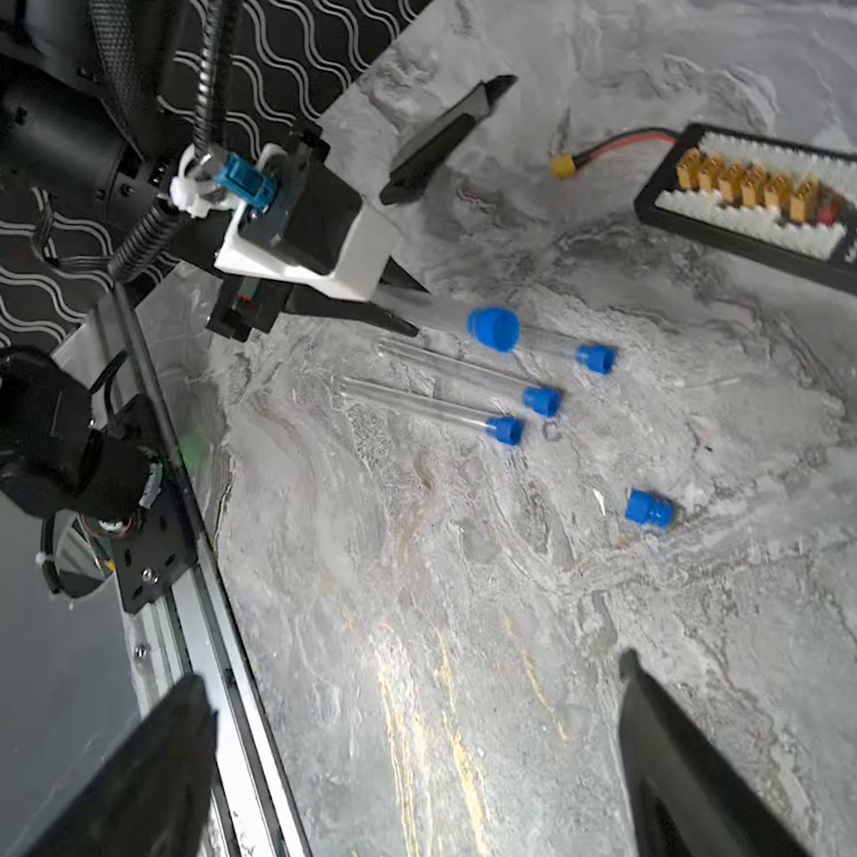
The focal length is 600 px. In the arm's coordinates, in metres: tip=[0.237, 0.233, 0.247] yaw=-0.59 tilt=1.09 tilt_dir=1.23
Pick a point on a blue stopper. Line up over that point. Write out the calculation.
Blue stopper: at (493, 325)
Spot straight below the gripper: (652, 762)
Gap right in the image ≈ -0.057 m
Gap up in the image ≈ 0.241 m
Image right, in the arm's axes = (cos(yaw), sin(yaw)) = (cos(-0.59), sin(-0.59)) = (0.831, -0.556)
Image up, in the arm's axes = (-sin(yaw), cos(yaw)) = (0.556, 0.831)
Move = gap right · image right + gap up · image up = -0.057 · (0.831, -0.556) + 0.241 · (0.556, 0.831) = (0.087, 0.232) m
Goal = tip + move = (0.237, 0.233) + (0.087, 0.232) = (0.324, 0.465) m
Distance to move = √(0.087² + 0.232²) = 0.248 m
Lined up before moving (within 0.02 m)? 0.248 ≥ 0.02, so no
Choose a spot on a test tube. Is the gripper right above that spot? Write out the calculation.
Test tube: at (452, 414)
Spot straight below the gripper: (652, 762)
Gap right in the image ≈ -0.095 m
Gap up in the image ≈ 0.192 m
Image right, in the arm's axes = (cos(yaw), sin(yaw)) = (cos(-0.59), sin(-0.59)) = (0.831, -0.556)
Image up, in the arm's axes = (-sin(yaw), cos(yaw)) = (0.556, 0.831)
Move = gap right · image right + gap up · image up = -0.095 · (0.831, -0.556) + 0.192 · (0.556, 0.831) = (0.028, 0.212) m
Goal = tip + move = (0.237, 0.233) + (0.028, 0.212) = (0.265, 0.445) m
Distance to move = √(0.028² + 0.212²) = 0.214 m
Lined up (within 0.02 m)? 0.214 ≥ 0.02, so no
